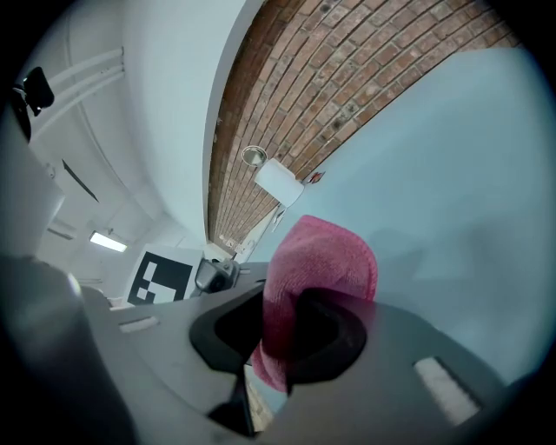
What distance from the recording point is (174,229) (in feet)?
10.70

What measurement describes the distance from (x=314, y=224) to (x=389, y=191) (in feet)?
0.51

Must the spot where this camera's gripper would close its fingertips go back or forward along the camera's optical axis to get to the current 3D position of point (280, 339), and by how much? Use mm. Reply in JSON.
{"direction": "back", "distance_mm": 27}

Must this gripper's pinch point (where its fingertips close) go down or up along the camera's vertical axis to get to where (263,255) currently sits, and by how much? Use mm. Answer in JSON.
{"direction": "down", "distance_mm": 93}

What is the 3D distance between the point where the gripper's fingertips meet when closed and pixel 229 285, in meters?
0.05

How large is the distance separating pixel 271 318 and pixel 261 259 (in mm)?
442

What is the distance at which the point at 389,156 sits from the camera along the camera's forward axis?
202mm

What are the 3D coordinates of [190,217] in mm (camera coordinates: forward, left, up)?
(2203, 1712, 28)

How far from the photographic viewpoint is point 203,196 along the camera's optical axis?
1.33m

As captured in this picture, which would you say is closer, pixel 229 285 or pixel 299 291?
pixel 299 291

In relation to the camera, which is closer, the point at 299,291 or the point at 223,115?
the point at 299,291

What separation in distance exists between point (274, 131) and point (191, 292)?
765 millimetres

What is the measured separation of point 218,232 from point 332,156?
102.36 inches

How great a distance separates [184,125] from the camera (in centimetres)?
65.0

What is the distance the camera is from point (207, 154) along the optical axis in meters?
0.85

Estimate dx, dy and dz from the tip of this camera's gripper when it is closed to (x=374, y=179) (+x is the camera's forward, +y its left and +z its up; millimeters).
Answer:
(106, -185, 128)

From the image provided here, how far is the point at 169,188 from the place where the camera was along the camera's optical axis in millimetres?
1608

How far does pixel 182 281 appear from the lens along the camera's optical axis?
99 millimetres

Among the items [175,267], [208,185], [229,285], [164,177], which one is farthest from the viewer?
[164,177]

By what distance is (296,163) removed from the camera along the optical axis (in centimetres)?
73.1

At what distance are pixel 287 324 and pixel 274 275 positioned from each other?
3.8cm

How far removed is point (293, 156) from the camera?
2.305ft

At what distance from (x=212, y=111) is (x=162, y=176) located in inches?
59.81

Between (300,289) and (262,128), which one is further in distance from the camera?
(262,128)

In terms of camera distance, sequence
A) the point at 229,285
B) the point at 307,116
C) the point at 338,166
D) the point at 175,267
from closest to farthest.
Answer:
the point at 175,267 → the point at 229,285 → the point at 338,166 → the point at 307,116

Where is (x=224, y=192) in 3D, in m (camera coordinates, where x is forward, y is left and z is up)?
(1.312, 0.597, 0.283)

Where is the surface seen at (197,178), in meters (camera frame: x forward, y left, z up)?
(1.072, 0.774, 0.378)
